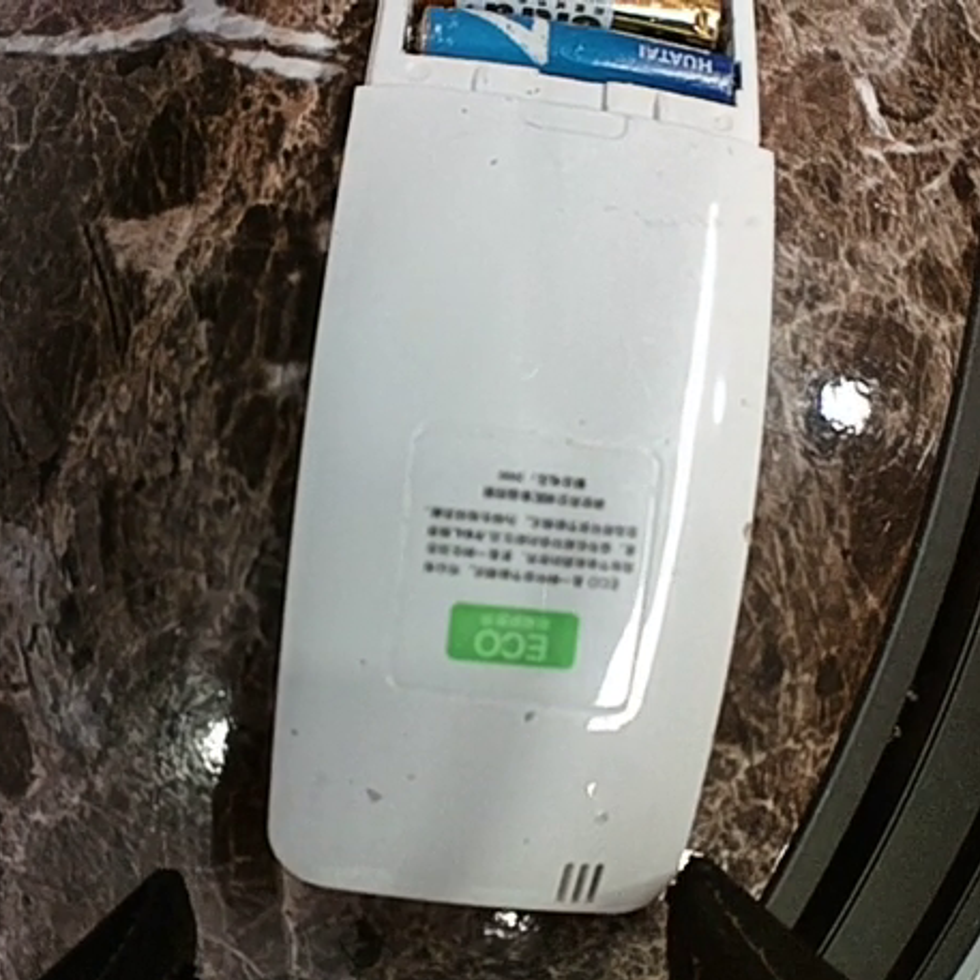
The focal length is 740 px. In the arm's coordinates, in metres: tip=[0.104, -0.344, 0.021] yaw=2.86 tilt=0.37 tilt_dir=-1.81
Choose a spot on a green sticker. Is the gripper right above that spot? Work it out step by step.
Green sticker: pixel (524, 637)
Spot straight below the gripper: (435, 869)
Offset right in the image ~ 0.011 m
Offset up in the image ~ 0.041 m
Image right, in the arm's axes = (cos(yaw), sin(yaw)) = (cos(2.86), sin(2.86)) = (-0.961, 0.278)
Image up, in the arm's axes = (-sin(yaw), cos(yaw)) = (-0.278, -0.961)
Move = offset right * image right + offset up * image up = 0.011 * (-0.961, 0.278) + 0.041 * (-0.278, -0.961) = (-0.022, -0.036) m
New position = tip + move = (0.104, -0.344) + (-0.022, -0.036) = (0.082, -0.380) m
Length of the move = sqrt((-0.022)**2 + (-0.036)**2) = 0.042 m
Lined up (within 0.02 m)? 0.042 >= 0.02, so no
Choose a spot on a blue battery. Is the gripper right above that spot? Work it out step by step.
Blue battery: pixel (599, 54)
Spot straight below the gripper: (435, 869)
Offset right in the image ~ 0.024 m
Offset up in the image ~ 0.114 m
Image right, in the arm's axes = (cos(yaw), sin(yaw)) = (cos(2.86), sin(2.86)) = (-0.961, 0.278)
Image up, in the arm's axes = (-sin(yaw), cos(yaw)) = (-0.278, -0.961)
Move = offset right * image right + offset up * image up = 0.024 * (-0.961, 0.278) + 0.114 * (-0.278, -0.961) = (-0.055, -0.103) m
New position = tip + move = (0.104, -0.344) + (-0.055, -0.103) = (0.049, -0.447) m
Length of the move = sqrt((-0.055)**2 + (-0.103)**2) = 0.117 m
Lined up (within 0.02 m)? 0.117 >= 0.02, so no
